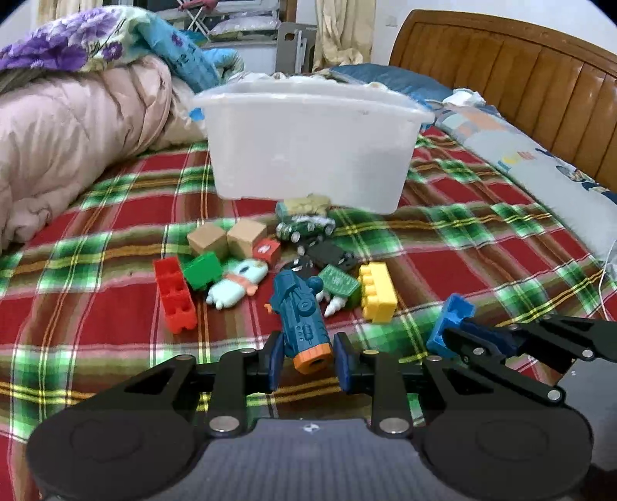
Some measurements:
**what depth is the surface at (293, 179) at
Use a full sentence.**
Seen from the camera, the surface at (293, 179) lies at a depth of 12.7 inches.

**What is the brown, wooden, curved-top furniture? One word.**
Headboard

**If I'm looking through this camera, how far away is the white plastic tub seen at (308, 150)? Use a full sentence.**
The scene depth at the white plastic tub seen at (308, 150) is 11.6 inches.

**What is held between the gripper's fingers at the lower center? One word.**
Toy

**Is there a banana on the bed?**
No, there isn't.

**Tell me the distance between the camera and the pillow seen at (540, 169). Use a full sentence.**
The pillow seen at (540, 169) sits 18.4 inches from the camera.

